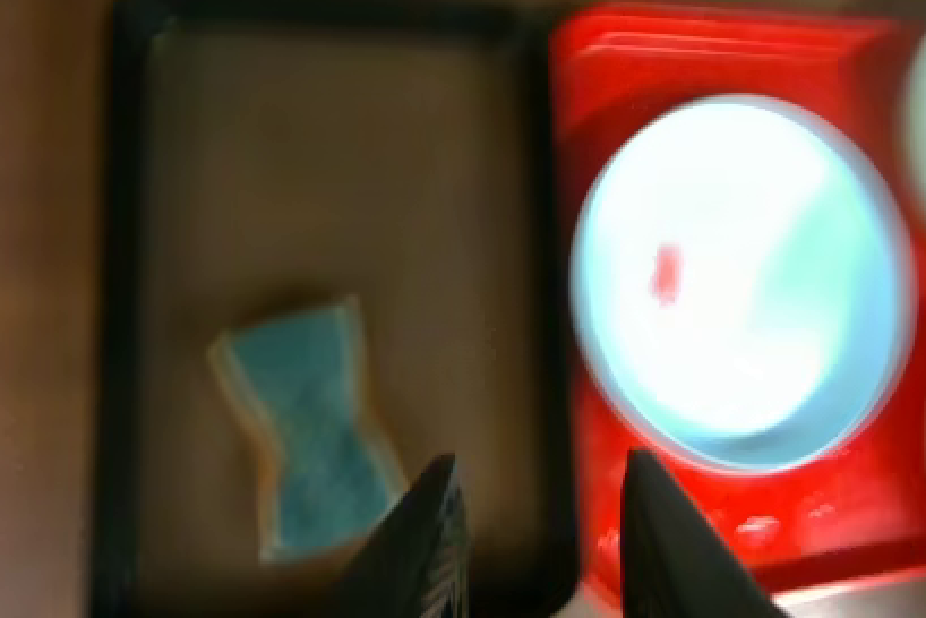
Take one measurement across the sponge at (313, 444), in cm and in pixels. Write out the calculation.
Real size: about 9.5 cm
Edge pixels: (280, 317), (340, 545)
Size in pixels = sqrt((340 - 280)^2 + (545 - 317)^2) = 236 px
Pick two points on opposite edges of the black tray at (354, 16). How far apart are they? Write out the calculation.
Real size: about 19.8 cm
Edge pixels: (103, 303), (562, 303)
Size in pixels = 562 - 103 = 459 px
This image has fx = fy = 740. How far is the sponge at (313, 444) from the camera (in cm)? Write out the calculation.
Depth = focal length * real size / size in pixels = 740 * 9.5 / 236 = 29.8 cm
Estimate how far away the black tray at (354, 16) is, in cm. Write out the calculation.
Depth = focal length * real size / size in pixels = 740 * 19.8 / 459 = 31.9 cm
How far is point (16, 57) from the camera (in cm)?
31.0
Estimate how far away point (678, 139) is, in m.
0.384
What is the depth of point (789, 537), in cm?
37.7
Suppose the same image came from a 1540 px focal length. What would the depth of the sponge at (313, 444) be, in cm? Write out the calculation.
Depth = focal length * real size / size in pixels = 1540 * 9.5 / 236 = 62.0 cm
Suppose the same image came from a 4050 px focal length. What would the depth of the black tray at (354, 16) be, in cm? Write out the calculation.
Depth = focal length * real size / size in pixels = 4050 * 19.8 / 459 = 174.7 cm
